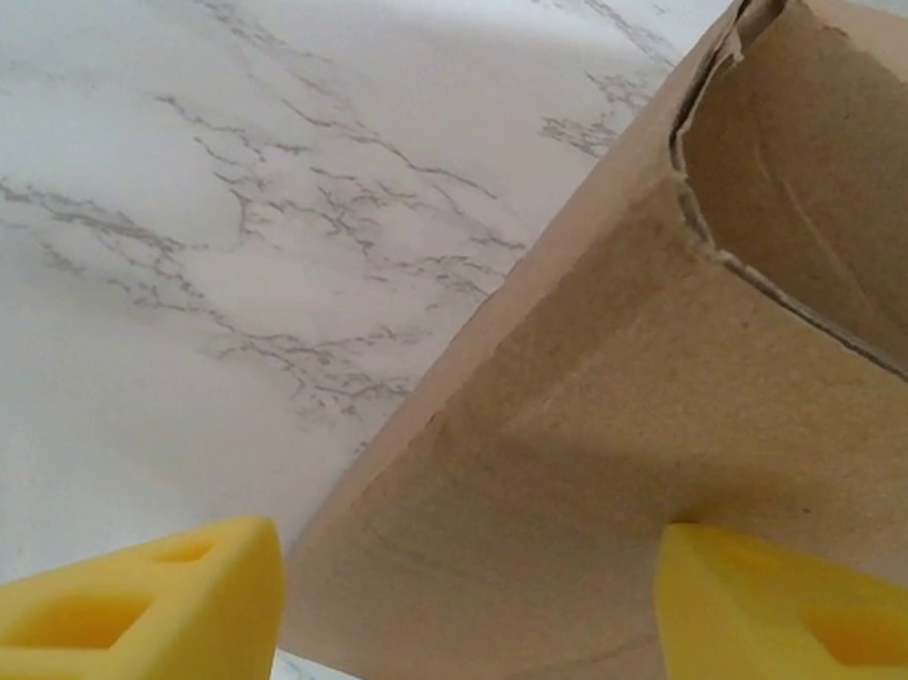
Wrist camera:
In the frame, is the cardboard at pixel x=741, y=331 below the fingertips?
no
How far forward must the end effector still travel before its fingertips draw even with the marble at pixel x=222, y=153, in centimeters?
about 15.7 cm
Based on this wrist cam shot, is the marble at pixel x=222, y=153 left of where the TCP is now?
yes
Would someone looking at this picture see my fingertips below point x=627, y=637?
no
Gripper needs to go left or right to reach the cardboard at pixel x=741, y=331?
right
